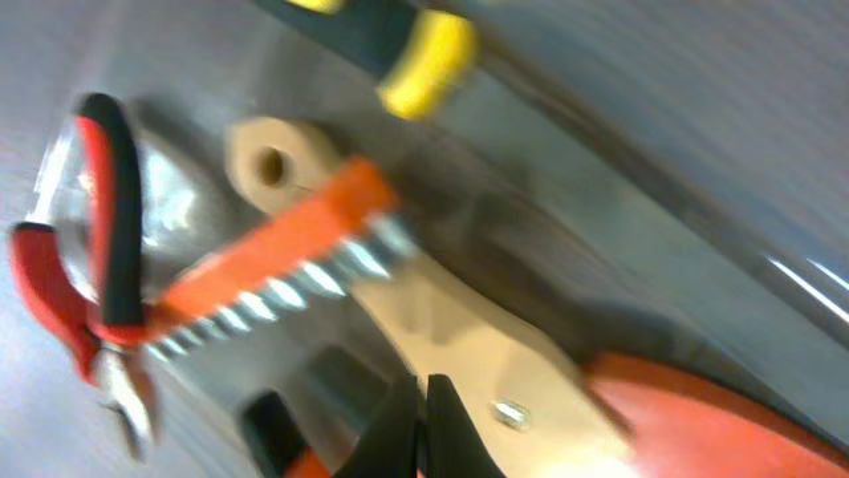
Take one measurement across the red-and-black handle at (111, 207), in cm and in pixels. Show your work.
Real size ≈ 7.7 cm
Opposite edges: (104, 95), (121, 344)
Size in pixels = sqrt((121 - 104)^2 + (344 - 95)^2) = 250 px
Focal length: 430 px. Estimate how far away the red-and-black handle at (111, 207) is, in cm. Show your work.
Depth = focal length * real size / size in pixels = 430 * 7.7 / 250 = 13.2 cm
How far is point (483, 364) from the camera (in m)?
0.111
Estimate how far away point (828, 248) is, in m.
0.099
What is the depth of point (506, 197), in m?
0.118
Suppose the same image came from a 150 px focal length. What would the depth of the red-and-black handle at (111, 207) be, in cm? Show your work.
Depth = focal length * real size / size in pixels = 150 * 7.7 / 250 = 4.6 cm
